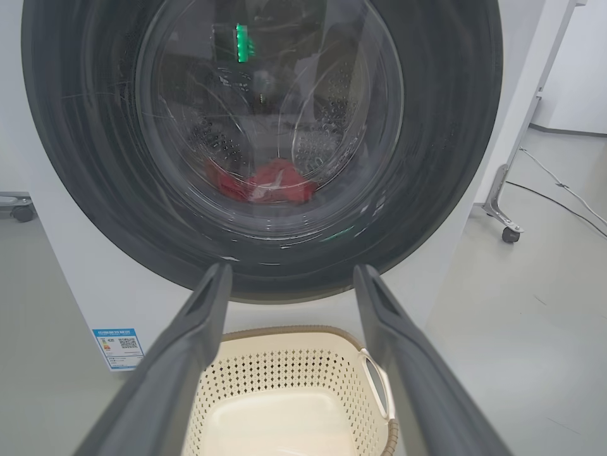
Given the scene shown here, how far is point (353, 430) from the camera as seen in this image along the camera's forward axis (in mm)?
457

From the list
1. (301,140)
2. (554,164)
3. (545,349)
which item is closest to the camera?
(301,140)

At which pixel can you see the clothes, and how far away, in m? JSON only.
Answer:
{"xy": [267, 180], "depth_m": 0.470}

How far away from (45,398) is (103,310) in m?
0.220

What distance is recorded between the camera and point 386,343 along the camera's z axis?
0.222 feet

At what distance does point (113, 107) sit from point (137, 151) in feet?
0.161

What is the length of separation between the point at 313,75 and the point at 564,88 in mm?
3192

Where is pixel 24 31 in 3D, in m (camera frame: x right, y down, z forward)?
(-0.212, -0.149, 0.215)

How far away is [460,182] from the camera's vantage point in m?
0.348

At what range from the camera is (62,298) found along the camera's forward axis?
0.671 metres

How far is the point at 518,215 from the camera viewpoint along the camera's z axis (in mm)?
1222

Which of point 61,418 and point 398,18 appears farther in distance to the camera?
point 61,418

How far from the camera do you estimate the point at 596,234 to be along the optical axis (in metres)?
1.128

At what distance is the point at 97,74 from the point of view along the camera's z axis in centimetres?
27.7

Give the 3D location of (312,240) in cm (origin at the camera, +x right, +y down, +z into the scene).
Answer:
(1.1, 1.8, 38.9)

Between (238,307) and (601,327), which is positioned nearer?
(238,307)

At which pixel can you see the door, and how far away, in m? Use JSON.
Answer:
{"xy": [82, 158], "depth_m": 0.286}

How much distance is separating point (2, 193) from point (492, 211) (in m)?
1.616

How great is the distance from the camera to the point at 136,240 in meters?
0.349
